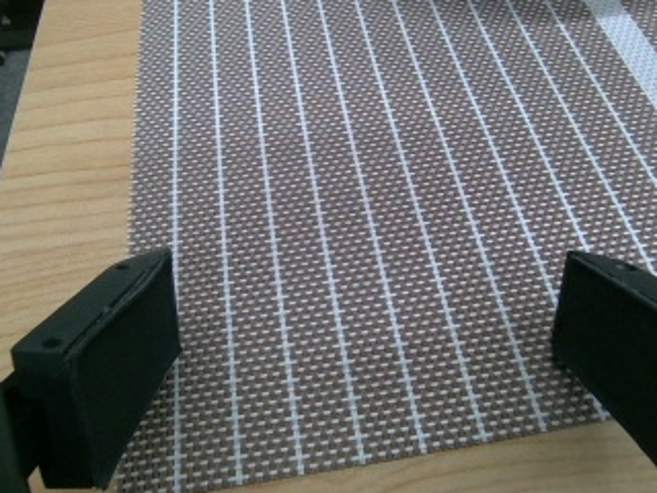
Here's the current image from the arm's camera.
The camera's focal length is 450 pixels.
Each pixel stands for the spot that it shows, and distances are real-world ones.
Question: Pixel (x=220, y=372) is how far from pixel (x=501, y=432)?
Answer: 6.2 centimeters

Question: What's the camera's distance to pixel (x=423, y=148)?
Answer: 12.6 centimeters

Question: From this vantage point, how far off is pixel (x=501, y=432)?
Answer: 9.2 centimeters

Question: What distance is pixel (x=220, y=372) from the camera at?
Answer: 10.0 centimeters

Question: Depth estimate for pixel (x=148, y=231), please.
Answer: 11.8 centimeters

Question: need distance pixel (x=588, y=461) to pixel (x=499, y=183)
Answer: 6.7 centimeters

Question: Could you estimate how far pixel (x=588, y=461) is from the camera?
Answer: 8.9 centimeters

